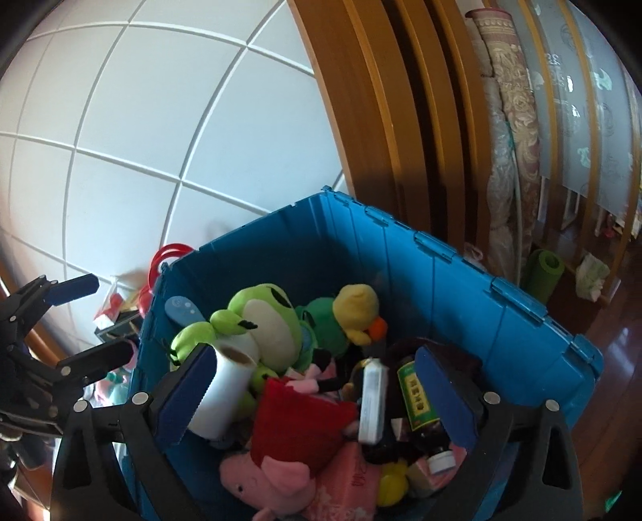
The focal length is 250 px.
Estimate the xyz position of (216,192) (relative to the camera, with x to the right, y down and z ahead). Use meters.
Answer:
(-0.280, -0.228, 0.631)

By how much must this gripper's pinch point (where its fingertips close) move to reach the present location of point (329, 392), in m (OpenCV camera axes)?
(0.012, 0.089, 0.112)

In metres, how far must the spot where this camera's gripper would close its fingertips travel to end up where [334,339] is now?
0.313

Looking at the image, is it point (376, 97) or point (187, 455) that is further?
point (376, 97)

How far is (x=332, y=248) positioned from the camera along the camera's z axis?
581mm

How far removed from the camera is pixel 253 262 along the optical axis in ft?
1.774

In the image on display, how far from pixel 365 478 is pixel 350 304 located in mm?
272

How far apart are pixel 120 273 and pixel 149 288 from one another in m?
0.262

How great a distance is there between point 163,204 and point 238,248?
32.2 cm

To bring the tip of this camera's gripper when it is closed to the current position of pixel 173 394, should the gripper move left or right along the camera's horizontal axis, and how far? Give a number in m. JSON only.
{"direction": "left", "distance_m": 0.054}

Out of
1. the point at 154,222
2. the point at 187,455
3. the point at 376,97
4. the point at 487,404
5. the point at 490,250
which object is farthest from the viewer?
the point at 490,250

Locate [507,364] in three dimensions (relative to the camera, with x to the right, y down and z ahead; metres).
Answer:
(0.194, 0.091, 0.184)

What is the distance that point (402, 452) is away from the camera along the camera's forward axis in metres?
0.198

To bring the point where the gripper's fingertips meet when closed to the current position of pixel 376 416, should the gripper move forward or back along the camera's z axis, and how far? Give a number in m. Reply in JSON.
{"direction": "forward", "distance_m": 0.076}

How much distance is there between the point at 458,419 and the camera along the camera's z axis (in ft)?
0.222

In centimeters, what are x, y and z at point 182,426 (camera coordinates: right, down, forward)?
(-5.2, 5.9, 7.3)

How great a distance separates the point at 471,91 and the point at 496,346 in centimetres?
70.0

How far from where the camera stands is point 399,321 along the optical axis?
0.391 m

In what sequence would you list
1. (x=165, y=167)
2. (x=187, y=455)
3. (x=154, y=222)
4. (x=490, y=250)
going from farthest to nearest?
(x=490, y=250)
(x=154, y=222)
(x=165, y=167)
(x=187, y=455)

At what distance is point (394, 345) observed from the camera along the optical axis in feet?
1.062

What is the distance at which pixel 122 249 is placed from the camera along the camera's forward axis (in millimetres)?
623

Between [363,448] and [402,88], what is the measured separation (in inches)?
26.60

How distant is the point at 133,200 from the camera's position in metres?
0.562

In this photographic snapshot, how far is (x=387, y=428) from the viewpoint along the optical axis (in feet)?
0.703

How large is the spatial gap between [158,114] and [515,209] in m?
1.223

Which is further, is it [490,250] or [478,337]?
[490,250]

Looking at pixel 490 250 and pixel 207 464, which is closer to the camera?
pixel 207 464
